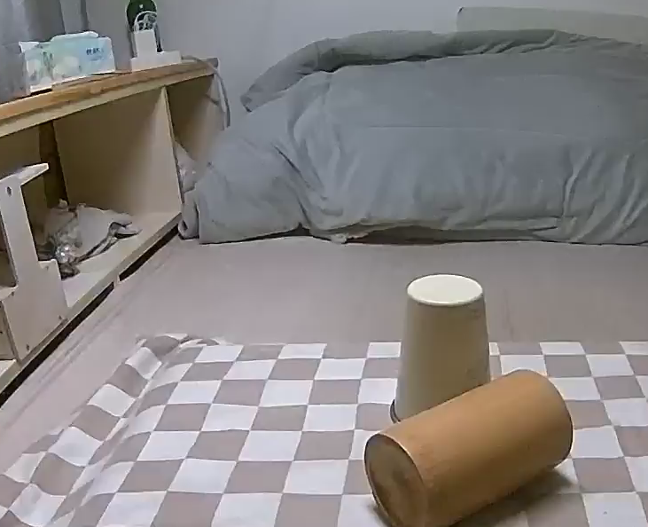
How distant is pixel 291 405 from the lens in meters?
0.528

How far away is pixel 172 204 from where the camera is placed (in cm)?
127.2

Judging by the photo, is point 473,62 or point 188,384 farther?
point 473,62

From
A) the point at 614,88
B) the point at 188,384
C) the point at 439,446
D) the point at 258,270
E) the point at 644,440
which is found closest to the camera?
the point at 439,446

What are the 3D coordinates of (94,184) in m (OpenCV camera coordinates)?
(-0.459, -0.171, 1.280)

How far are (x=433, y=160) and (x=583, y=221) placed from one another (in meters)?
0.286

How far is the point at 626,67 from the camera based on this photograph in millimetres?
1269

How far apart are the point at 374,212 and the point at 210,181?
293 mm

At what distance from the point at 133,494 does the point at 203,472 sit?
0.174 feet

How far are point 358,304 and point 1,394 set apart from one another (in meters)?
0.469

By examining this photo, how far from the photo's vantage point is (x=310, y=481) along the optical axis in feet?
1.425

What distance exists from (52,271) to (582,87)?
1027mm

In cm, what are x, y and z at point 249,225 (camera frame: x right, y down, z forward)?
(-13.0, -6.7, 115.8)

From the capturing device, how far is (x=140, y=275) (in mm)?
1025

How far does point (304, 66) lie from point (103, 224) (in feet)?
1.855

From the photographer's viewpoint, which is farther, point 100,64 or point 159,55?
point 159,55

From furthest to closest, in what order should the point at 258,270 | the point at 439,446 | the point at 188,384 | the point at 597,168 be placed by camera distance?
the point at 597,168 > the point at 258,270 > the point at 188,384 > the point at 439,446

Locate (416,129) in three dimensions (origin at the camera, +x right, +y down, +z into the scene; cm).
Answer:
(16.5, -24.5, 117.1)

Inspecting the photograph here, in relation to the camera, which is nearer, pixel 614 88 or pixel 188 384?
pixel 188 384

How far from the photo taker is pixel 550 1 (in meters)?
1.380

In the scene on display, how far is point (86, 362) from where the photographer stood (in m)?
0.741

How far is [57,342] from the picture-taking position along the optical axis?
81.2 cm

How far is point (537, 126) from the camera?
45.68 inches
